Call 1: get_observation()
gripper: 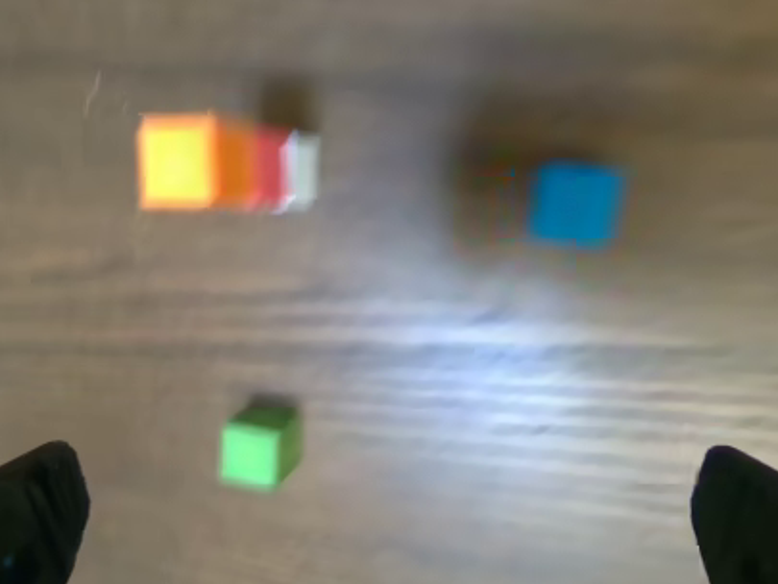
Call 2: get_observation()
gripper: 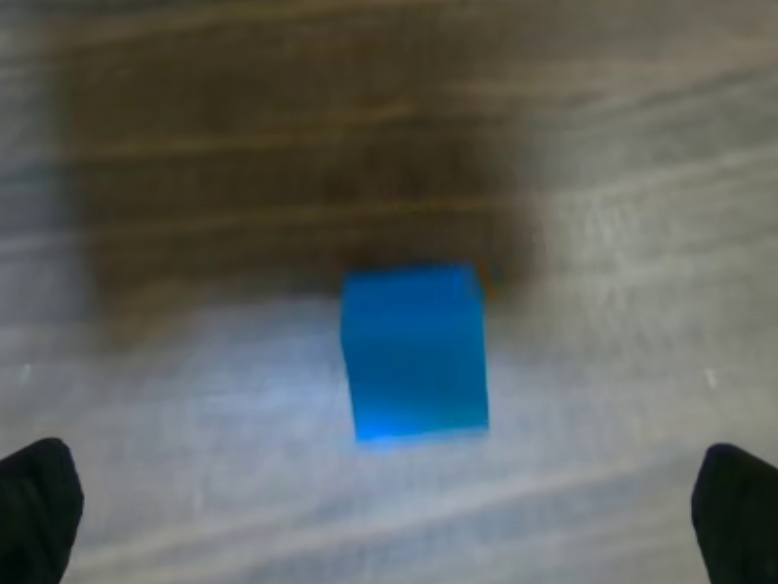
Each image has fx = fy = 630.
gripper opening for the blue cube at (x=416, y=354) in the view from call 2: 2.5cm
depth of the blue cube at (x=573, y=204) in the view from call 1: 21.1cm
